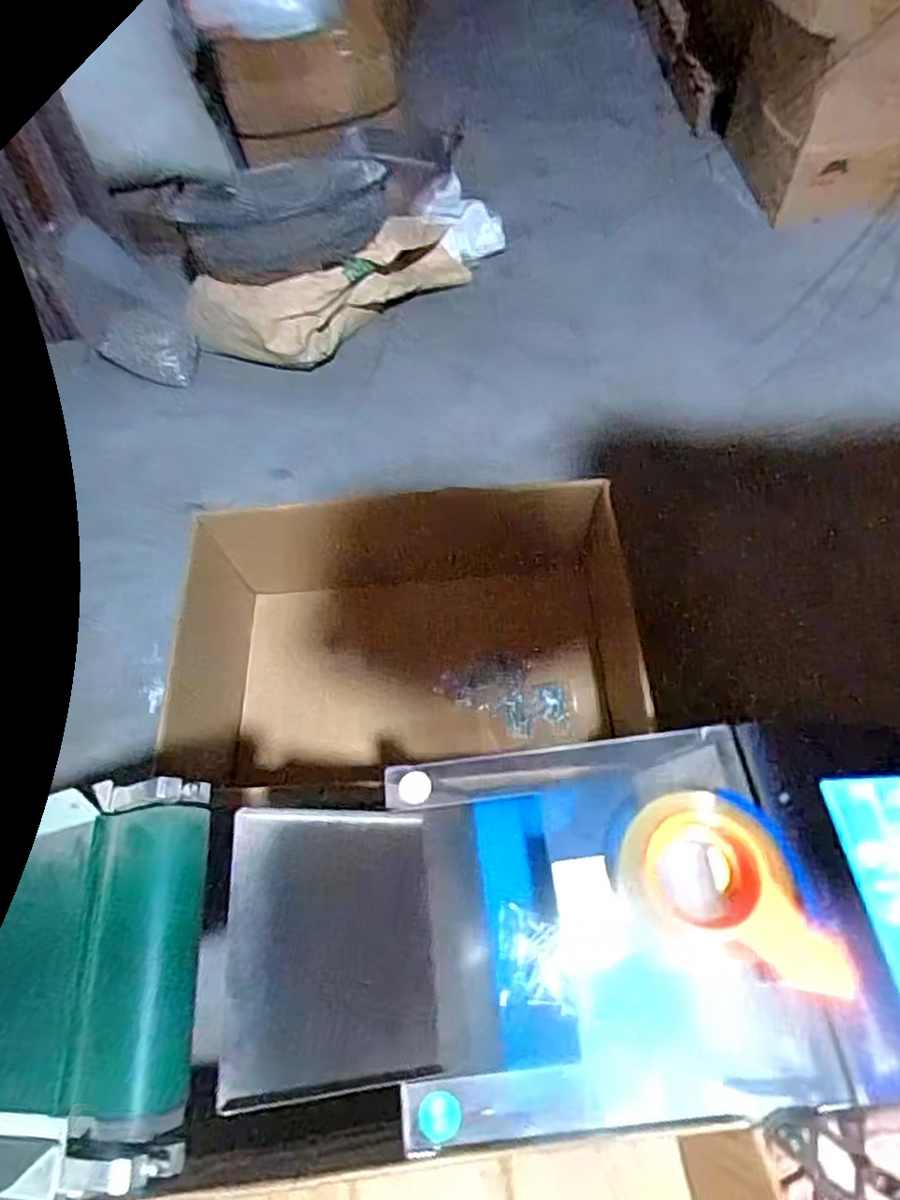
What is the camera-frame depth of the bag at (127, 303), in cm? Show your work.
Opposite edges: (67, 226), (188, 386)
Actual size parallel to the image plane: about 34.9 cm
Size in the image = sqrt((188 - 67)^2 + (386 - 226)^2) = 201 px
Focal length: about 670 px
Depth = focal length * actual size / size in the image = 670 * 34.9 / 201 = 116.3 cm
